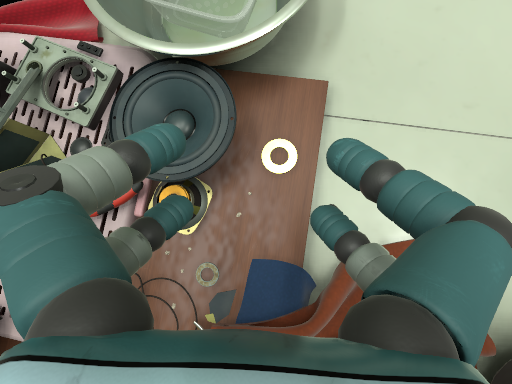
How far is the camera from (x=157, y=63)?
32.1 cm

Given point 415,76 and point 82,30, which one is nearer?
point 415,76

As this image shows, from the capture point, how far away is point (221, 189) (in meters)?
0.361

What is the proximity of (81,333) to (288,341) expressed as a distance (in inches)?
1.21

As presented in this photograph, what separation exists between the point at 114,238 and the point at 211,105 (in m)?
0.241

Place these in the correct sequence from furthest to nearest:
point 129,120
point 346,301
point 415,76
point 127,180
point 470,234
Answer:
1. point 415,76
2. point 346,301
3. point 129,120
4. point 127,180
5. point 470,234

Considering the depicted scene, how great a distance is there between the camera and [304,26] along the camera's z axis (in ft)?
1.314

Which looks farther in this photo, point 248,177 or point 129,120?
point 248,177

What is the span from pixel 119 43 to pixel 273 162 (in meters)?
0.324

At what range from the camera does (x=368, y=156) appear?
0.302 feet

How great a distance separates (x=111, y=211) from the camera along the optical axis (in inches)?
13.75

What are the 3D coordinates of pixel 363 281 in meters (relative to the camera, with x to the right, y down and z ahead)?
(0.042, 0.035, 0.101)

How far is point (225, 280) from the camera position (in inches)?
13.57

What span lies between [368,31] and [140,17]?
0.346 meters

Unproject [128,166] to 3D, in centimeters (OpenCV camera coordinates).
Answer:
(-4.2, -0.8, 8.6)

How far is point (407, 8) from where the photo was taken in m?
0.392

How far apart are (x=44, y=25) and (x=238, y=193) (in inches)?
17.40

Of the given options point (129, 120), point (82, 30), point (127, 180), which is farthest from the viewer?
point (82, 30)

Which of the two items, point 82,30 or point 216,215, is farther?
point 82,30

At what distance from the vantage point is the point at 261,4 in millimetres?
410

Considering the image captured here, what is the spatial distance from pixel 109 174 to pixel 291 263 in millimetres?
295

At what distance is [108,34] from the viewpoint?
16.74 inches

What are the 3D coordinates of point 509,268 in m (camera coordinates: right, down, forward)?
(0.056, 0.017, 0.057)
